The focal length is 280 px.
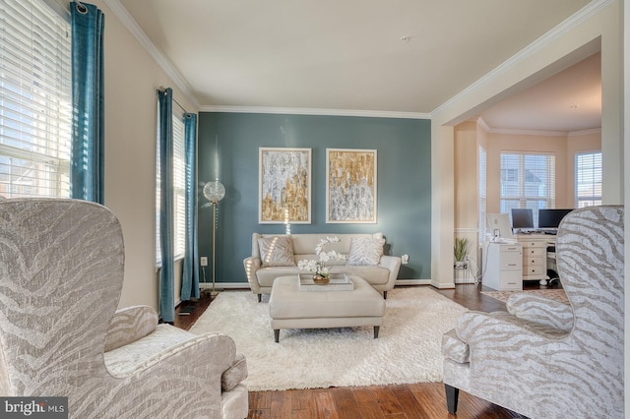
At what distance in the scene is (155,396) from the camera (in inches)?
39.0

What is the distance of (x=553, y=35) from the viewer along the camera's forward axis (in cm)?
254

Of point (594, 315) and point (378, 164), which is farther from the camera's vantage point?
point (378, 164)

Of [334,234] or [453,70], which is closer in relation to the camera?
[453,70]

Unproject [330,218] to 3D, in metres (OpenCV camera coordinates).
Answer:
(0.25, 0.15, 4.67)

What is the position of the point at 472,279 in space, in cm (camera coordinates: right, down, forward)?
(270, 120, 485)

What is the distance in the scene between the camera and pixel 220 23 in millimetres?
2453

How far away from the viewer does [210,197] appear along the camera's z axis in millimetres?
4242

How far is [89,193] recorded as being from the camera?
5.96 feet

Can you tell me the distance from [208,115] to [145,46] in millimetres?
1817

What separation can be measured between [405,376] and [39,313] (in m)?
2.16

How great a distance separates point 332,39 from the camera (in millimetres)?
2682

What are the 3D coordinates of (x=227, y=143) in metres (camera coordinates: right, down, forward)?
(-1.40, -1.07, 4.55)

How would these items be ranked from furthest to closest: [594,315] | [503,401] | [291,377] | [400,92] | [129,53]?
[400,92], [129,53], [291,377], [503,401], [594,315]

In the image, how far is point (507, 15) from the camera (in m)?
2.33

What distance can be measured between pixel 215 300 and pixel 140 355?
2.73 m

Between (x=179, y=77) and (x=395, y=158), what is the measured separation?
340cm

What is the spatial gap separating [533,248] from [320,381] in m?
4.66

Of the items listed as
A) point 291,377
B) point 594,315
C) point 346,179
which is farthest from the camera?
point 346,179

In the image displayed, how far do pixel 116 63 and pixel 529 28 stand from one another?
138 inches

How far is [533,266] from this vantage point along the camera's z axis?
4852mm

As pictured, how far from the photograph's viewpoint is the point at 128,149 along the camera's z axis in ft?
8.20
